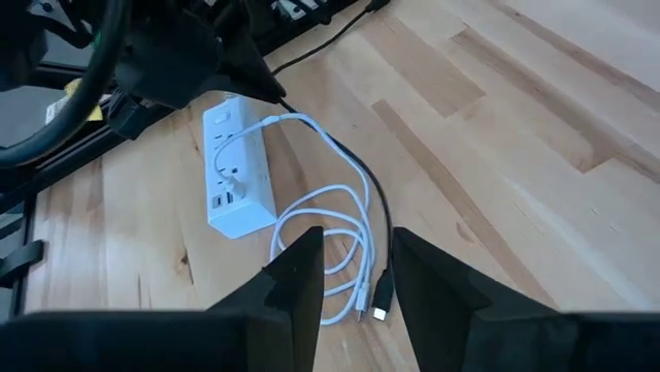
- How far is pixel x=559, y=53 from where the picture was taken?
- Its depth is about 289mm.
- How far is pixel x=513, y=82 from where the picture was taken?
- Its depth is about 290mm.
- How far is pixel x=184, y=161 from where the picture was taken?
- Its depth is about 372mm.
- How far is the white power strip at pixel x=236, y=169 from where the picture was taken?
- Its depth is about 293mm.
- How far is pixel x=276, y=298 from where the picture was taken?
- Its depth is about 62mm.
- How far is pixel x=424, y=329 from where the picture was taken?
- Its depth is about 79mm.
